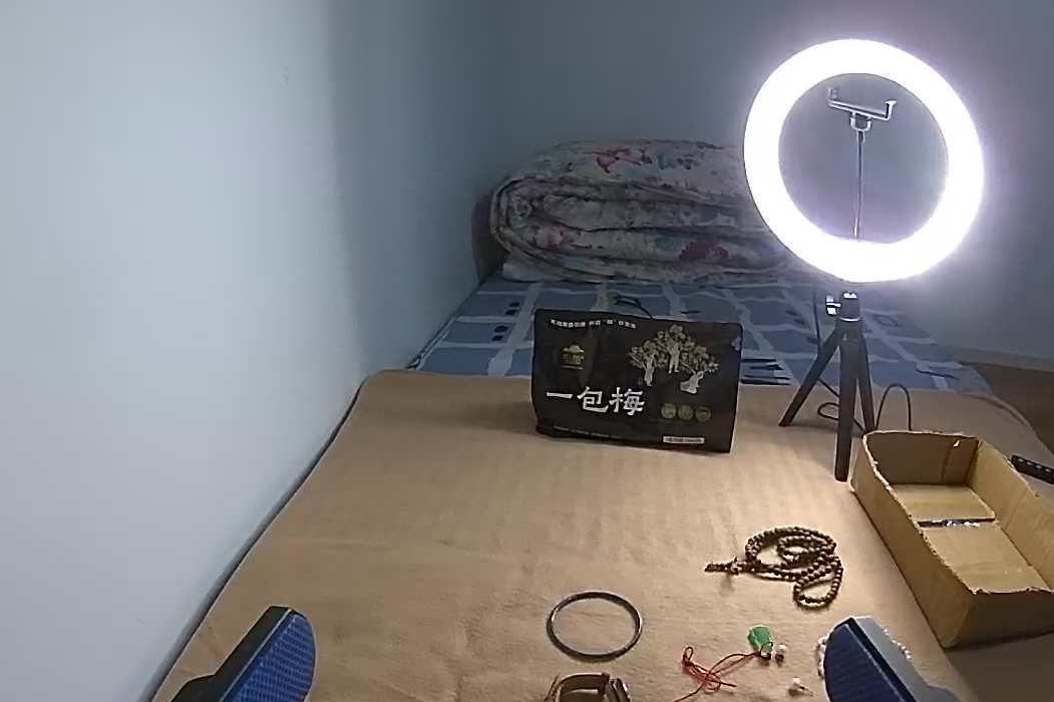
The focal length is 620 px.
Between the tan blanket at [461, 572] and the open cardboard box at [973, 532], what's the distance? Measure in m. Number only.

0.51

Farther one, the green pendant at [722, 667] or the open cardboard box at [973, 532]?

open cardboard box

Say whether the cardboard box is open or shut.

The cardboard box is open.

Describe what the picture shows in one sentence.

Two blue-padded gripper jaws reach over a bed with a tan cover holding a black package, a lit ring light on a tripod, a cardboard box, a string of brown beads and other small accessories, with a folded floral quilt behind.

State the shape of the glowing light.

The light is shaped like a circular ring.

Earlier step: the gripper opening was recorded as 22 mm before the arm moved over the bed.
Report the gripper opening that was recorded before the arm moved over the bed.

The recorded gripper opening was 22 mm.

